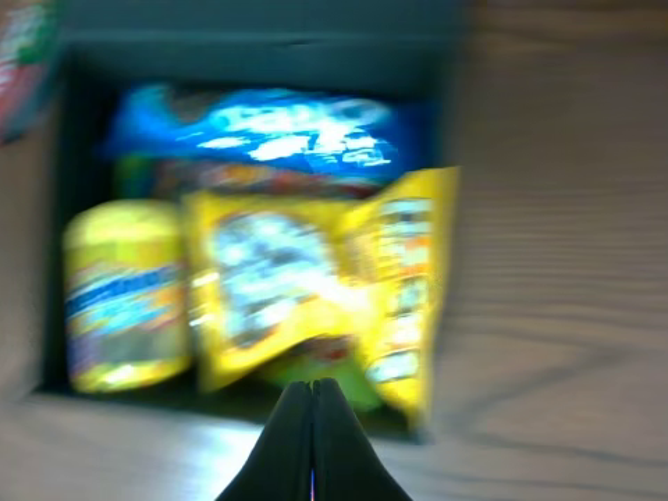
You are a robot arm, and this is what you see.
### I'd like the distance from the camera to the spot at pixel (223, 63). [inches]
The camera is 8.9 in from the spot at pixel (223, 63).

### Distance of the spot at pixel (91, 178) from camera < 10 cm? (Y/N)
N.

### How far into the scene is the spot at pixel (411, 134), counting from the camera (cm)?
The depth is 24.3 cm.

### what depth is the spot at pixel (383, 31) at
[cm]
Looks like 20.2 cm.

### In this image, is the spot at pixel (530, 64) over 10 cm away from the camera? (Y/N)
Y.

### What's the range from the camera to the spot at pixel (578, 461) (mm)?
Around 275 mm.

